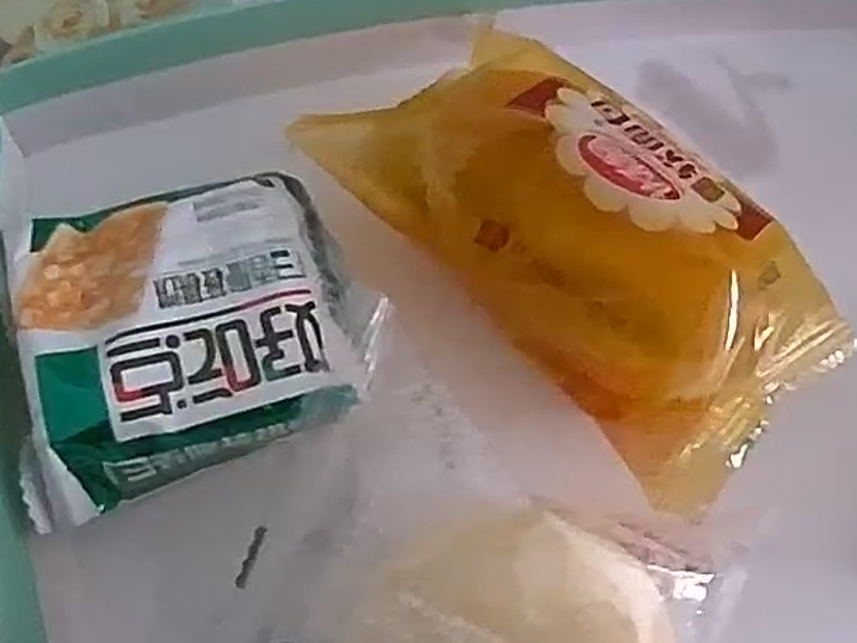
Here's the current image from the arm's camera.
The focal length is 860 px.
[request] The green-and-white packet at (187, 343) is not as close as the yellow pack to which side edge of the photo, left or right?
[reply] Right.
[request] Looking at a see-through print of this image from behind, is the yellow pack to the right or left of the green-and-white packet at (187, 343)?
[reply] Left.
